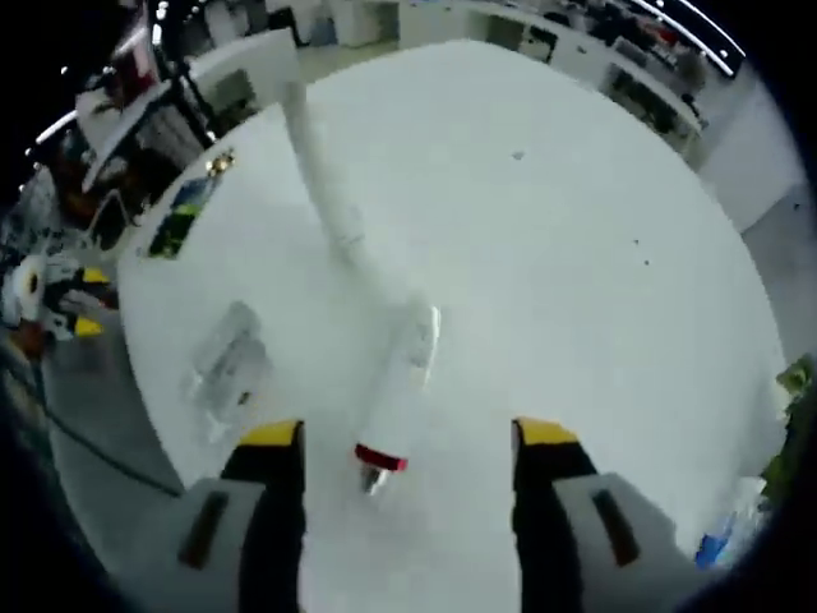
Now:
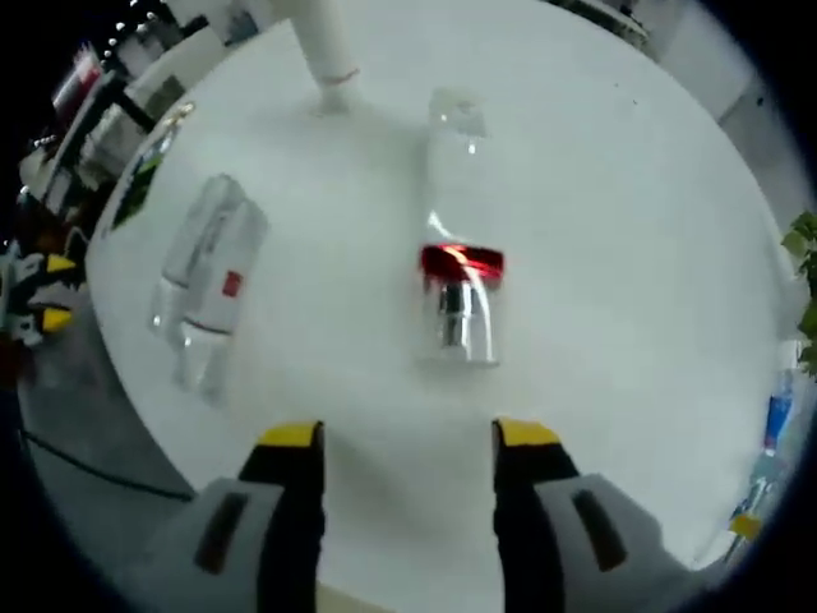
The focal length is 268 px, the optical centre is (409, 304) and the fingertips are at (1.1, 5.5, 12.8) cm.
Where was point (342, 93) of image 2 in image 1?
[349, 251]
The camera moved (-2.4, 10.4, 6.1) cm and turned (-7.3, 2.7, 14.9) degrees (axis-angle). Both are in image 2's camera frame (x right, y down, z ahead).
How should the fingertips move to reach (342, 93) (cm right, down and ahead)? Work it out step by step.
In image 1: (349, 251)
Lens distortion: too large to triangulate
Depth by eye ≈ 15.6 cm
Right of the camera ≈ -5.2 cm
Down from the camera ≈ -16.4 cm
From the fingertips = (right, down, depth) − fingertips = (-5.2, -16.4, 15.6) − (1.1, 5.5, 12.8) = (-6.3, -21.9, 2.8) cm
Is that point where the fingertips would close? no
